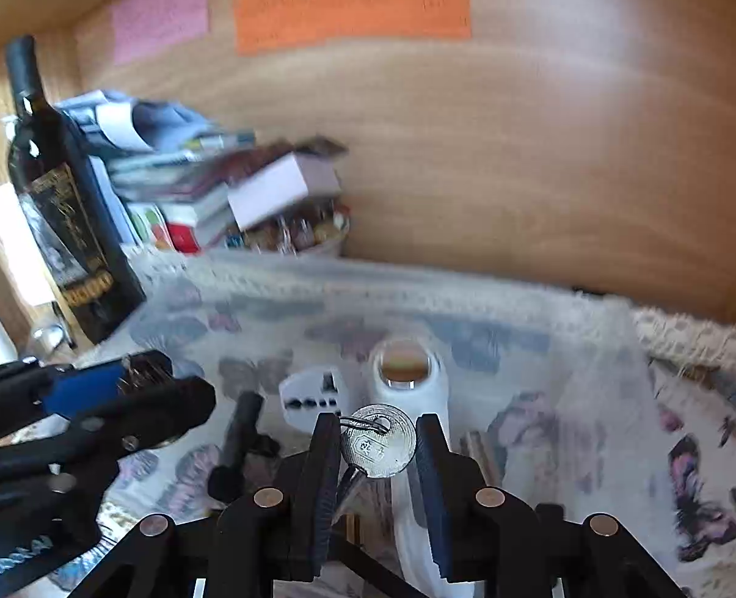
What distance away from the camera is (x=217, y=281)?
0.29m

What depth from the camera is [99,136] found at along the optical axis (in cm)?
23.3

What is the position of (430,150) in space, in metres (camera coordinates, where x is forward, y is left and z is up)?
(0.297, -0.051, 0.125)

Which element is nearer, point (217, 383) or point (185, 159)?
point (217, 383)

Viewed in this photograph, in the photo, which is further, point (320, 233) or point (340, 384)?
point (320, 233)

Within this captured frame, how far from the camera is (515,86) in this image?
24.2 cm

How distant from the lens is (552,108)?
0.24 meters

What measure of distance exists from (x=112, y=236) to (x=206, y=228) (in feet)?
0.29

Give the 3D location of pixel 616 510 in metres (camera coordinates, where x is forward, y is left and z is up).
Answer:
(0.140, -0.128, -0.105)

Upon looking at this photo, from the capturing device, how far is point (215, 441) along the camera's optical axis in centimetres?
19.4

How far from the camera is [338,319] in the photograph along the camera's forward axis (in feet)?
0.91

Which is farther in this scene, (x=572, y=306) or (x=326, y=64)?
(x=326, y=64)

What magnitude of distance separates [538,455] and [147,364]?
191 millimetres

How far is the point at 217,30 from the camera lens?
27.2 centimetres

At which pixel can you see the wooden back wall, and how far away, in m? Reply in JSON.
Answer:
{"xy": [568, 163], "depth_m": 0.262}

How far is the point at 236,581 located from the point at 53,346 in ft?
1.27

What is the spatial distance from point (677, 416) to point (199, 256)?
0.37 m

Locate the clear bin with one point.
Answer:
(598, 358)

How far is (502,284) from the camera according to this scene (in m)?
0.27
